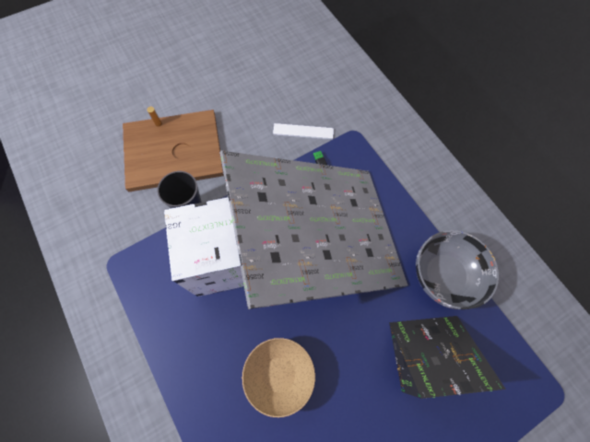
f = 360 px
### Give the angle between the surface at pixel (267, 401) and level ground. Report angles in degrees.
49°

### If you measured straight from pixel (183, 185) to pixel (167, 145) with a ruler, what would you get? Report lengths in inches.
3.7 in

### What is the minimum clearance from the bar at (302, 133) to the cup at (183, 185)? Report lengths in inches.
6.0 in

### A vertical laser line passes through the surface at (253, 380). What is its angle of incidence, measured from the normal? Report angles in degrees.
49°

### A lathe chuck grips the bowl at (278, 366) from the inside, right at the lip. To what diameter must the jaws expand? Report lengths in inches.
3.1 in

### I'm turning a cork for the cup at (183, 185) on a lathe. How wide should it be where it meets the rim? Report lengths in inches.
1.8 in

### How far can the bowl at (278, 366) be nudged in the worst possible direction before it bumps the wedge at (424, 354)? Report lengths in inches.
4.1 in

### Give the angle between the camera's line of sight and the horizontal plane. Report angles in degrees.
69°

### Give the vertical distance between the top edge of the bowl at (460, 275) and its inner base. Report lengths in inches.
1.3 in

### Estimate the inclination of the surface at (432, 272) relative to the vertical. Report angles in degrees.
90°

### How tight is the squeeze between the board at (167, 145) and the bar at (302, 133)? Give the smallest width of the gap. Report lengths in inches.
3.3 in

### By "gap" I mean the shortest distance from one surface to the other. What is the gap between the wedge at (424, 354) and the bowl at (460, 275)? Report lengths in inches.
0.7 in

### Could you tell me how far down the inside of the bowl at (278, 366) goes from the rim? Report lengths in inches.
1.2 in

